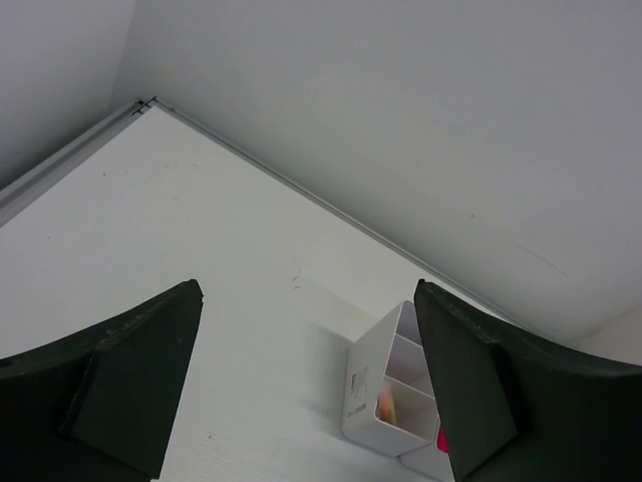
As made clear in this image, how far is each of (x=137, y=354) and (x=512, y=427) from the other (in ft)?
0.29

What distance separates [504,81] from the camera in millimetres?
688

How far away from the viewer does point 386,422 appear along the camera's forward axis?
19.26 inches

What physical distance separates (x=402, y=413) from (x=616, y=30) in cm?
67.5

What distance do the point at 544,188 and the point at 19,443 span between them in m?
0.91

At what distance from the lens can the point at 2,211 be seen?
0.49 meters

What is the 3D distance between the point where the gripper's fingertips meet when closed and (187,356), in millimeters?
48

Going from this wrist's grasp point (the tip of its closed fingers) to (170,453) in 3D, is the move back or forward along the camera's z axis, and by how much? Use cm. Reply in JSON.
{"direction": "forward", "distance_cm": 23.4}

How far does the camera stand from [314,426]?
0.48 meters

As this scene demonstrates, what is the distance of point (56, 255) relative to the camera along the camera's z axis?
1.462 feet

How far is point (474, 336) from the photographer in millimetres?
92

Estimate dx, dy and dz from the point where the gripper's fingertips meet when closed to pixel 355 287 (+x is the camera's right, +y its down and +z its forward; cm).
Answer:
(6.1, 6.2, 54.2)

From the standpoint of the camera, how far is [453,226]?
2.936 feet

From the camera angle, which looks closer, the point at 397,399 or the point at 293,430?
the point at 293,430

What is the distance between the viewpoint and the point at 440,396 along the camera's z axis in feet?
0.39

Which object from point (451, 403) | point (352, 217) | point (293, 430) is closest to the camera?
point (451, 403)

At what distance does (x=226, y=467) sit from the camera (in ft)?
1.32

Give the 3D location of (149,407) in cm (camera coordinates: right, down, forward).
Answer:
(-4.8, 4.5, 10.6)

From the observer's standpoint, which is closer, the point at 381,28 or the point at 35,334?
the point at 35,334

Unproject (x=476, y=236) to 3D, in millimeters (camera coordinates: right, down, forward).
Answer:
(350, -12, 902)

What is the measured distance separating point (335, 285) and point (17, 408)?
61.2cm

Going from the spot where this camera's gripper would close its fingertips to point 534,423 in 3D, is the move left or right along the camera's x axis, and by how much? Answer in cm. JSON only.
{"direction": "right", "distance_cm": 4.3}

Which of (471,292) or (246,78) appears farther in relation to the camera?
(471,292)

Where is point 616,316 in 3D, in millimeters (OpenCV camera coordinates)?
(744, 192, 993)

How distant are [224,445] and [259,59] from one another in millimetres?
635

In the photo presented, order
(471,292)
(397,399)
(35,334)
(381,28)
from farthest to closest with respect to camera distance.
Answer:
(471,292) > (381,28) > (397,399) > (35,334)

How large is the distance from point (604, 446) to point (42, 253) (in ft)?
1.72
